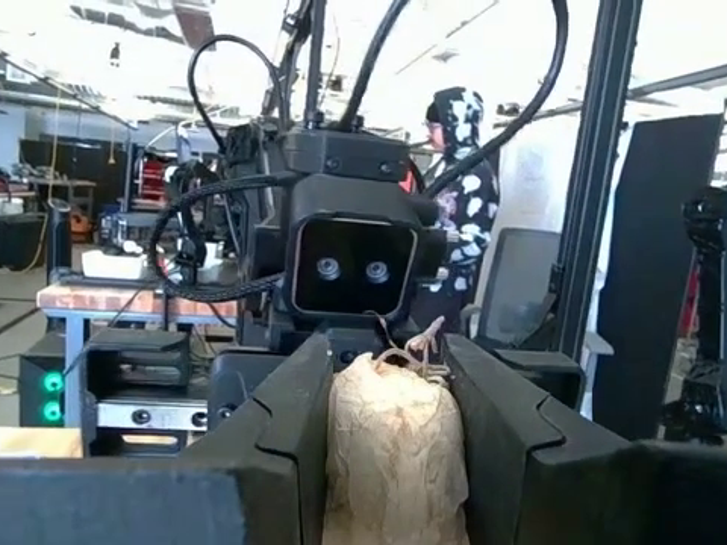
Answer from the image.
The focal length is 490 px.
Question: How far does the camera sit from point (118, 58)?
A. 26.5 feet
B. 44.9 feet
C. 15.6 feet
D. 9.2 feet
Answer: C. 15.6 feet

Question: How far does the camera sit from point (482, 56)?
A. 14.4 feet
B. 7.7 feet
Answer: A. 14.4 feet

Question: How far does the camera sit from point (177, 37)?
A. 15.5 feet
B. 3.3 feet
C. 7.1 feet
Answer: A. 15.5 feet

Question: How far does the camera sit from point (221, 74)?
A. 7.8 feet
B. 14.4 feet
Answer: B. 14.4 feet

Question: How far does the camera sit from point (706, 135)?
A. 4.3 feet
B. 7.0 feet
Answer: B. 7.0 feet

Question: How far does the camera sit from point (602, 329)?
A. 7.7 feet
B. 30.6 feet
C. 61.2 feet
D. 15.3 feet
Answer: A. 7.7 feet

